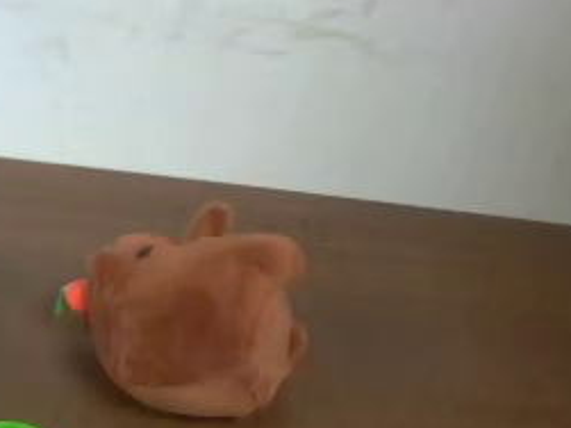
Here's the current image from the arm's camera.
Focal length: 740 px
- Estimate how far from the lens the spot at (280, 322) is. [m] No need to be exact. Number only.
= 0.35
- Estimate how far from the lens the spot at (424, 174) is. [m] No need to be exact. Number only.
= 0.65
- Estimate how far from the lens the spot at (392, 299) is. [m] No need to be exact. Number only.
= 0.51
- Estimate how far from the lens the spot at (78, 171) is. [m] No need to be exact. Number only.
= 0.60
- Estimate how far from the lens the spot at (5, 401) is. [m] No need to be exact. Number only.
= 0.34
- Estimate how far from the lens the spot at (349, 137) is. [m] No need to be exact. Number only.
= 0.63
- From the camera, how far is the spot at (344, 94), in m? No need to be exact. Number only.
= 0.61
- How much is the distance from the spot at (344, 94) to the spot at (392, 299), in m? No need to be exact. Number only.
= 0.18
